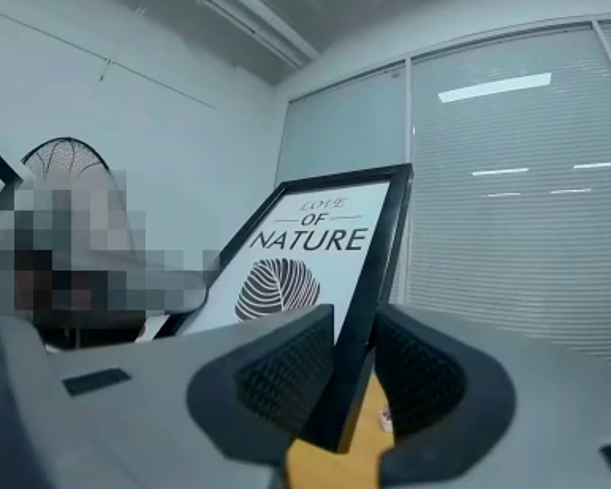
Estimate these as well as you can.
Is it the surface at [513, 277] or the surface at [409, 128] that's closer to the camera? The surface at [513, 277]
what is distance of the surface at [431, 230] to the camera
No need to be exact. About 3 feet
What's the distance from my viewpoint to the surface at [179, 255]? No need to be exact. About 5 feet
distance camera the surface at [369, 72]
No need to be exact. About 4 feet
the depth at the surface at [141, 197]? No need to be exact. About 5 feet
